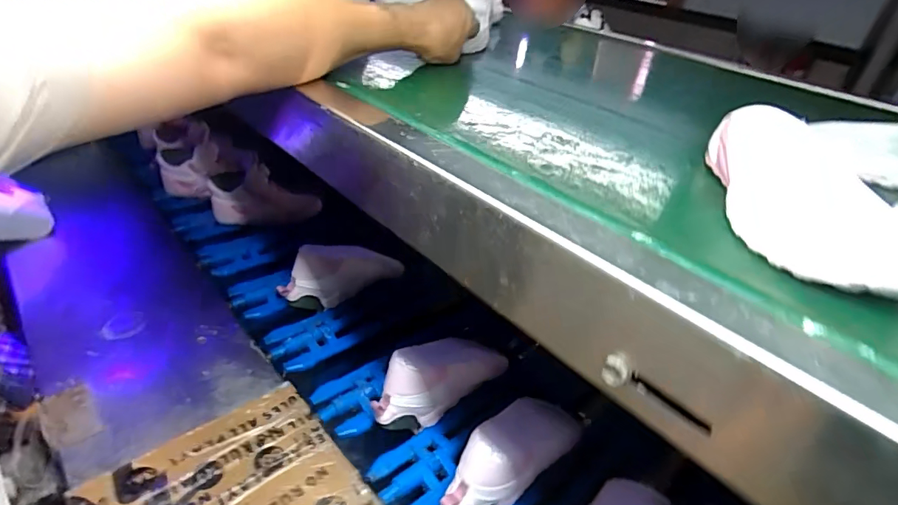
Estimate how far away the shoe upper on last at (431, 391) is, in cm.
66.0
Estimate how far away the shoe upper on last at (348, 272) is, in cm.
81.9
